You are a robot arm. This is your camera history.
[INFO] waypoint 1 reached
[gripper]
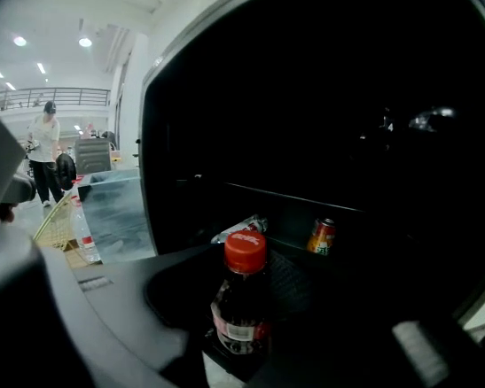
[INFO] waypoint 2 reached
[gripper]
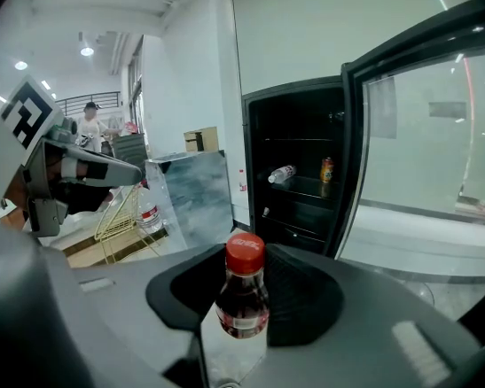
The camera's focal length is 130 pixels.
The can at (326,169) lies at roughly 54 cm from the camera.
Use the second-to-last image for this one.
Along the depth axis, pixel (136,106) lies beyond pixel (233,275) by 105 cm.
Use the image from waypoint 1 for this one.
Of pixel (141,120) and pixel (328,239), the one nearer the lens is pixel (141,120).
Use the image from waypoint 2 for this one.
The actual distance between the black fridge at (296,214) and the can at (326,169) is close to 34 cm.
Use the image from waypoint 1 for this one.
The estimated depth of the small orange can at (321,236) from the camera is 28 cm.
